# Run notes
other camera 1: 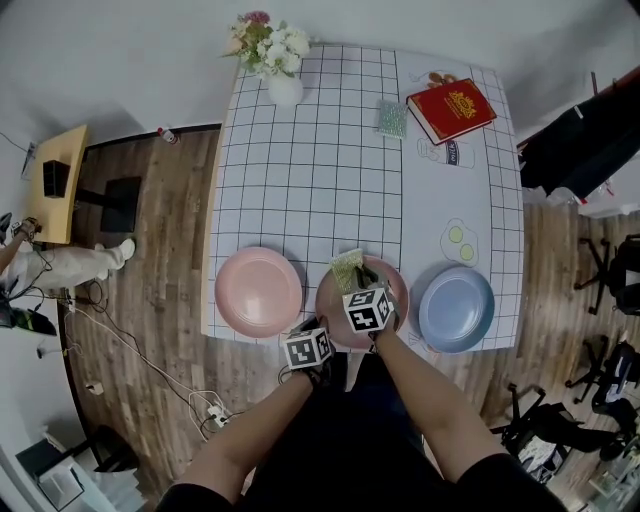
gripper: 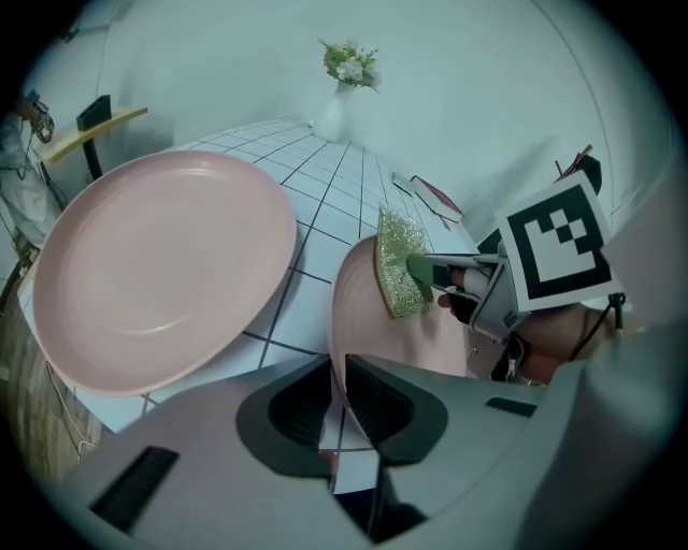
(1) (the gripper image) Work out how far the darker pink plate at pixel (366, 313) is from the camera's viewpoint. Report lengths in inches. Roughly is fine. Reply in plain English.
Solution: About 6 inches.
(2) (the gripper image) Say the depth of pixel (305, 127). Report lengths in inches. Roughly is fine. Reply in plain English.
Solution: Depth: 19 inches.
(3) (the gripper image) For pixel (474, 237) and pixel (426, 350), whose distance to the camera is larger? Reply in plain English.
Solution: Pixel (474, 237) is more distant.
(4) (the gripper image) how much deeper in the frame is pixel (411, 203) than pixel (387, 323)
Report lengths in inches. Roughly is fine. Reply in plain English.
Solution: Around 11 inches deeper.
